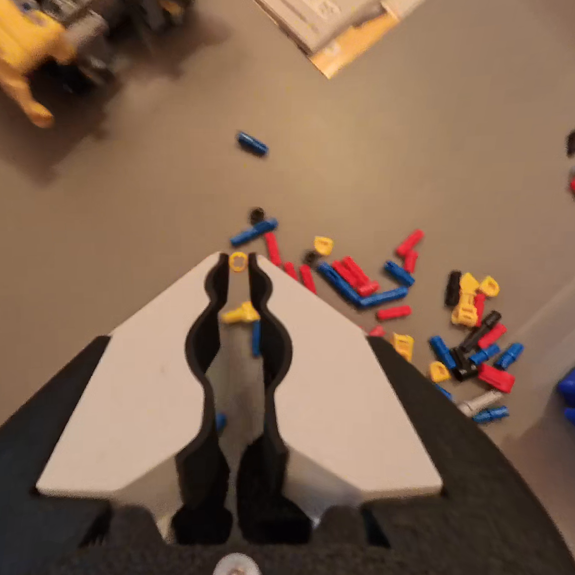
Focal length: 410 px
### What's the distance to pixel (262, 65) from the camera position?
20.6 centimetres

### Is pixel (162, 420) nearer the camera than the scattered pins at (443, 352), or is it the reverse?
Pixel (162, 420)

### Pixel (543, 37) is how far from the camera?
22.9 centimetres

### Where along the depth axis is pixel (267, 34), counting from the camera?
20.9 centimetres

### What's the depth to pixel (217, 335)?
11.0 centimetres

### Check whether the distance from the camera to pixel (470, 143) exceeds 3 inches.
Yes

